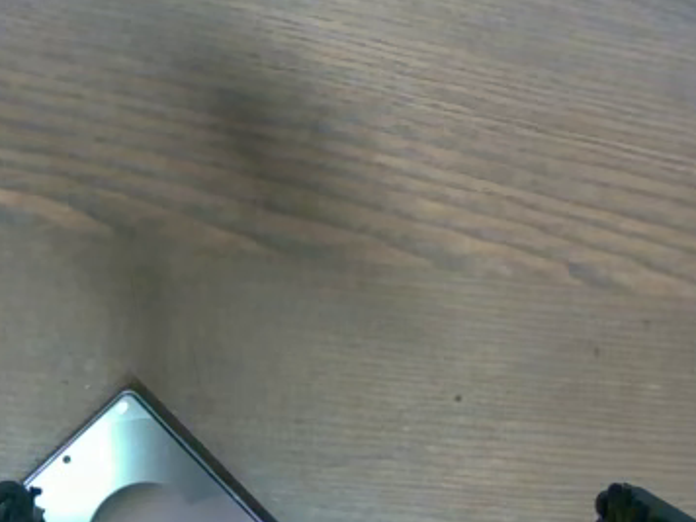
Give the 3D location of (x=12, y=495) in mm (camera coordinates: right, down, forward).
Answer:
(-47, 33, 85)

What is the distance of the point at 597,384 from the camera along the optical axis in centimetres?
33.9

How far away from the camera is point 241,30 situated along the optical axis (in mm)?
349

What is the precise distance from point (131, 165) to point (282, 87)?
0.091 metres

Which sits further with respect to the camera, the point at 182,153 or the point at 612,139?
the point at 612,139

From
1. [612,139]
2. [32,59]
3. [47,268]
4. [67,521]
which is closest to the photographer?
[67,521]

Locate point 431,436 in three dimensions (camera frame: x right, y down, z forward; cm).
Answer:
(4.0, 8.6, 30.8)

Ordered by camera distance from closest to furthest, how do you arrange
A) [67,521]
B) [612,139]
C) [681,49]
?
[67,521] < [612,139] < [681,49]

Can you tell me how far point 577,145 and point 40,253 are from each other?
300 mm

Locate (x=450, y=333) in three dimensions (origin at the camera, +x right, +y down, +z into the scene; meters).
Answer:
(0.052, 0.037, 0.327)

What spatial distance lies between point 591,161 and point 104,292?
0.281 meters

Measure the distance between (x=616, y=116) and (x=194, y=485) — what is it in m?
0.322

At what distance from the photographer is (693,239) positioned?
384mm

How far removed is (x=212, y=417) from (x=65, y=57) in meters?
0.195

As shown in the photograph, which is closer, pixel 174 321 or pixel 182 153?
pixel 174 321

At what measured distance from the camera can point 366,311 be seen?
319 millimetres

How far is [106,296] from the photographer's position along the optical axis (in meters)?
0.290

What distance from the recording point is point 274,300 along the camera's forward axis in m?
0.309

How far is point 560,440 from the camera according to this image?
324mm

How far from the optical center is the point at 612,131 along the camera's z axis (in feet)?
1.287

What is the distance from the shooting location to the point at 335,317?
314mm

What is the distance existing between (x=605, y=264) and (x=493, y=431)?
0.118 m
